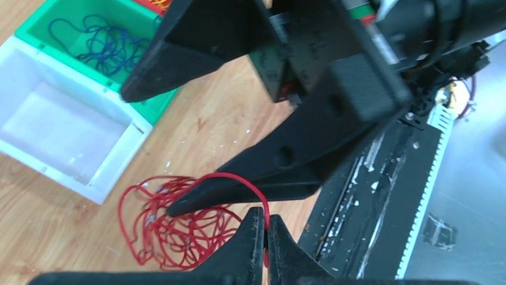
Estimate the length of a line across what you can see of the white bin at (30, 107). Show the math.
Real span ≈ 12.1 cm
Edge pixels: (21, 162), (72, 69)
Span in the image = √((72 − 21)² + (162 − 69)²) = 106 px
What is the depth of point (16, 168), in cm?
42.7
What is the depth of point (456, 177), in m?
0.564
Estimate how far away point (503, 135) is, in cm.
61.0
